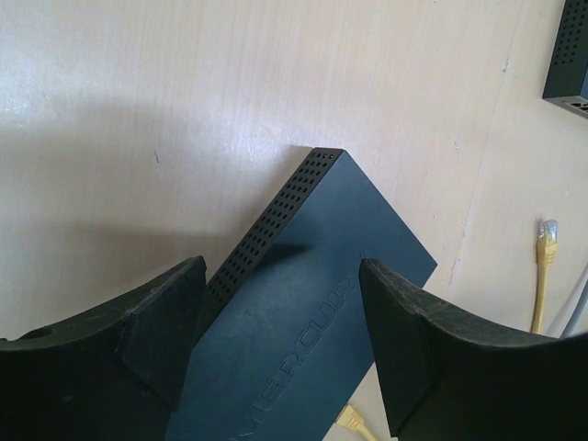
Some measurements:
**If the picture were rotated 90 degrees to the left, would the yellow connector at <548, 229> sit below or above the yellow plug at <350, 418>?**
Above

**If the yellow connector at <548, 229> slid steadily rightward across the picture while the yellow plug at <350, 418> stayed put, would their side-to-side gap shrink at first?**
No

**Sorting the yellow connector at <548, 229> and the yellow plug at <350, 418> by pixel row counted from the top, smallest first, which ends up first in the list: the yellow connector at <548, 229> or the yellow plug at <350, 418>?**
The yellow connector

**Moving straight from the camera at a steady speed, which of the yellow connector at <548, 229> or the yellow plug at <350, 418> would be reached later?**
The yellow connector

**With two side-by-side cameras at this spot, which would have the bigger pixel offset between views: the yellow connector at <548, 229> or the yellow plug at <350, 418>?**
The yellow plug

